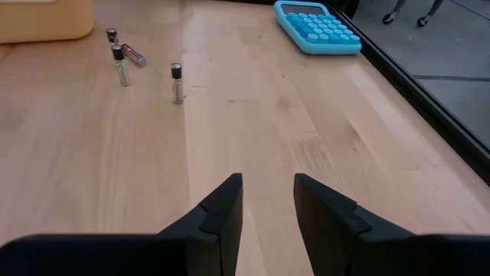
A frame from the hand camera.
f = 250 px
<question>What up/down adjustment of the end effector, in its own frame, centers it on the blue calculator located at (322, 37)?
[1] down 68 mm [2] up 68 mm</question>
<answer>2</answer>
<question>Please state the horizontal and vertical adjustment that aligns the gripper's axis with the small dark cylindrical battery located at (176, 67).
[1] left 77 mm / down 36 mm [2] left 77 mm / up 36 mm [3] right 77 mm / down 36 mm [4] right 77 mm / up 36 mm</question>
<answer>2</answer>
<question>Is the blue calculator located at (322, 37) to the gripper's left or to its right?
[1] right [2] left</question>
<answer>1</answer>
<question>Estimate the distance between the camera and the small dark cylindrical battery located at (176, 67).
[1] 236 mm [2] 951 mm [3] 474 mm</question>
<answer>1</answer>
